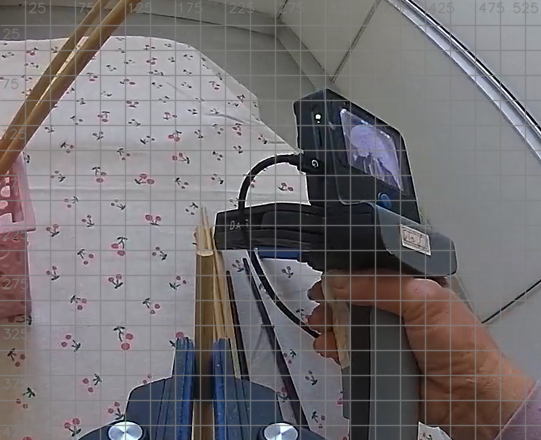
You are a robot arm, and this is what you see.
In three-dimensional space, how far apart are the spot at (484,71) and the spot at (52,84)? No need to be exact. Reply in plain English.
Straight line: 783 millimeters.
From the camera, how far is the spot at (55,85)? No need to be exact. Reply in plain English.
Around 188 millimeters.
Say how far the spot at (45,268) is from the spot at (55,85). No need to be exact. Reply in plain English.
Approximately 147 millimeters.
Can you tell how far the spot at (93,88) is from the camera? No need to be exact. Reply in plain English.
About 414 millimeters from the camera.
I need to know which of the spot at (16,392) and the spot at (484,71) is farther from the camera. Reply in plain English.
The spot at (484,71) sits farther back.
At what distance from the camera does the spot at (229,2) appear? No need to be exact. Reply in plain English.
Depth: 1209 millimeters.
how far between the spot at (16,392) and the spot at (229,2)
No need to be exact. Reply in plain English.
roughly 1282 millimeters
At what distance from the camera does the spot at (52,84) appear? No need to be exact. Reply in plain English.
Depth: 188 millimeters.
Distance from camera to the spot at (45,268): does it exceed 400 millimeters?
No
